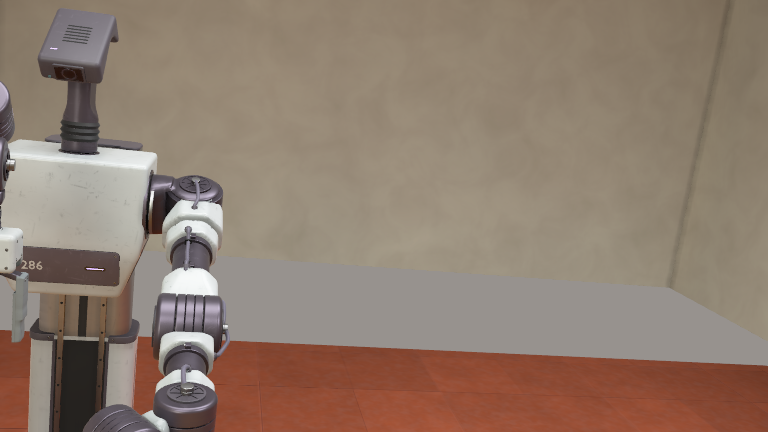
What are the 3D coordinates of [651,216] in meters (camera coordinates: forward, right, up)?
(6.197, 2.274, -0.004)

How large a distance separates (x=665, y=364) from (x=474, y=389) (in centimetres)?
145.4

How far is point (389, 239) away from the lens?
5.788 metres

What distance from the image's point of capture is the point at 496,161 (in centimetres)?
582.1

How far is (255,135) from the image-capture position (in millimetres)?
5410

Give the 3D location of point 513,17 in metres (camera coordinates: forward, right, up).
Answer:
(5.595, 0.994, 1.524)

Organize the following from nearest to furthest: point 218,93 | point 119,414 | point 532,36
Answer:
point 119,414
point 218,93
point 532,36

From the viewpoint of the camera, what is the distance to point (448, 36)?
18.141 feet

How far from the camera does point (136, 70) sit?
16.905ft

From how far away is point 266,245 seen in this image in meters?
5.606

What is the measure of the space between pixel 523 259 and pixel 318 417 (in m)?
3.219

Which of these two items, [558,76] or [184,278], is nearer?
[184,278]

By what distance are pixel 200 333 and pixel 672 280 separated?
602.5 cm

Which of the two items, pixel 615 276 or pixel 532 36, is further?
pixel 615 276

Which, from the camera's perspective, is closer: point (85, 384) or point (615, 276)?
point (85, 384)

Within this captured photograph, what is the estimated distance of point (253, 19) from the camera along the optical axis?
5.231 m

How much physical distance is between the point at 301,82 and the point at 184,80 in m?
0.837

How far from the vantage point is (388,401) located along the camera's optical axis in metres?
3.474

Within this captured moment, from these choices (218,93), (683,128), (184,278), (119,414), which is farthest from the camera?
(683,128)

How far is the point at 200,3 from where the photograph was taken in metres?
5.139

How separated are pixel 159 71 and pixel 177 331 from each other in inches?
178.43

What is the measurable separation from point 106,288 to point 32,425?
0.444m

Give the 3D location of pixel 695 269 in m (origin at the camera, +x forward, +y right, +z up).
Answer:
(6.053, 2.587, -0.444)
